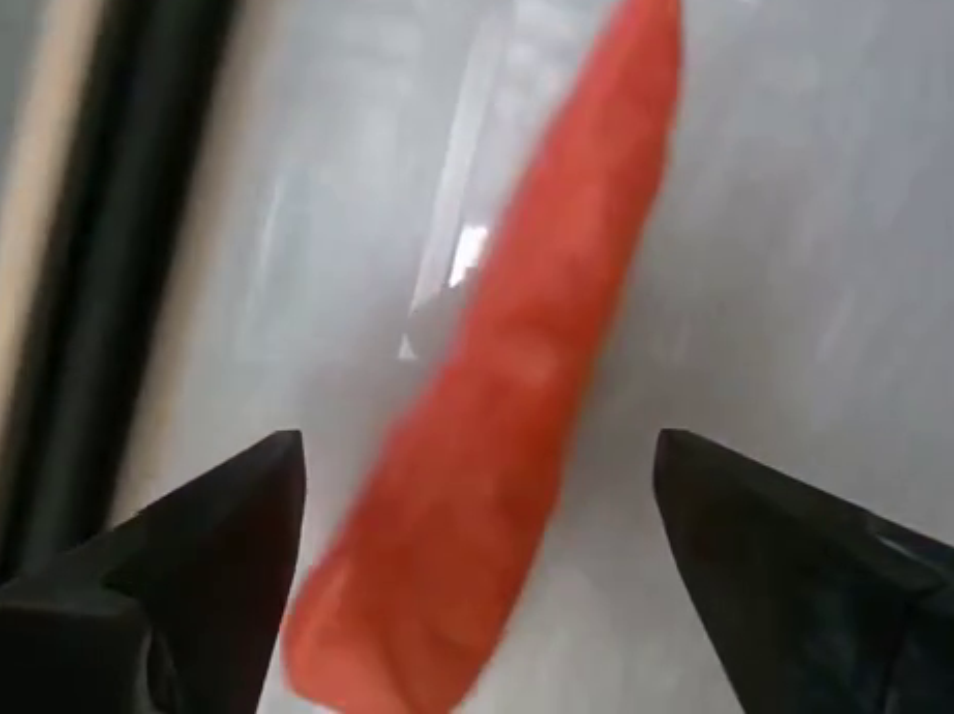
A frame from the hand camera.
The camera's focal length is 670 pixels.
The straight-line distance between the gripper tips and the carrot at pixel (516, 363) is 1.8 cm.
